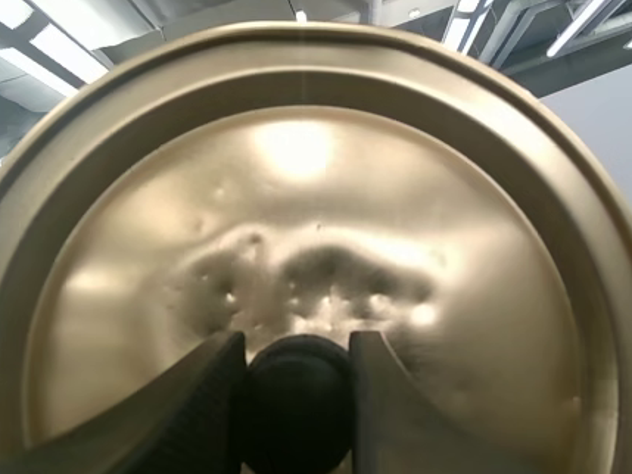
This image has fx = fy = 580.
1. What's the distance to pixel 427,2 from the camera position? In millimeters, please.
3538 millimeters
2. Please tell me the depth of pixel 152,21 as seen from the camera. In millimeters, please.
2694 millimeters
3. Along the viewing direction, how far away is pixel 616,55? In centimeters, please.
453.2 centimeters
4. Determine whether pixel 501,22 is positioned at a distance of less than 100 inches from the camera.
no
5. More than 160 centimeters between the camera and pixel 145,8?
yes
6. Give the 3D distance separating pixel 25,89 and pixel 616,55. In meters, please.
4.361 meters
